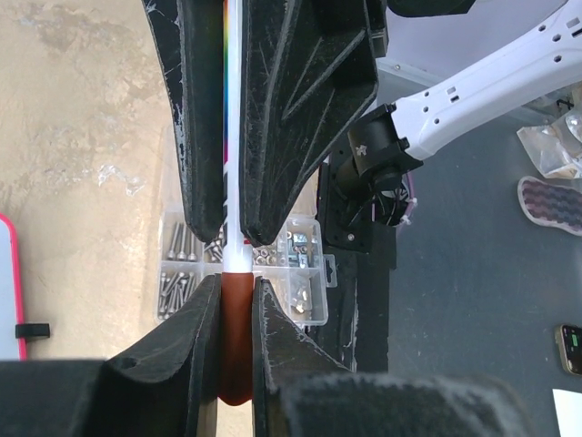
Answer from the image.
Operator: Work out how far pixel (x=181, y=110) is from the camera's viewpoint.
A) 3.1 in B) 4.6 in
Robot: B
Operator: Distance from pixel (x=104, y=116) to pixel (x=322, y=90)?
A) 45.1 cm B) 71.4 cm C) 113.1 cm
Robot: A
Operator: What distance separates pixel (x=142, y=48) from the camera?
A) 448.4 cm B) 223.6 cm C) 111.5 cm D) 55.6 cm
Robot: D
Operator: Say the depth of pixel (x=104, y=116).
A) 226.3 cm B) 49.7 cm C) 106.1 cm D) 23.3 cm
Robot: B
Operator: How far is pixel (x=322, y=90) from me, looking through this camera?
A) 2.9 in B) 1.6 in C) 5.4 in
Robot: C
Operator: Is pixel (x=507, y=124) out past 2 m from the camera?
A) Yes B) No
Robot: B
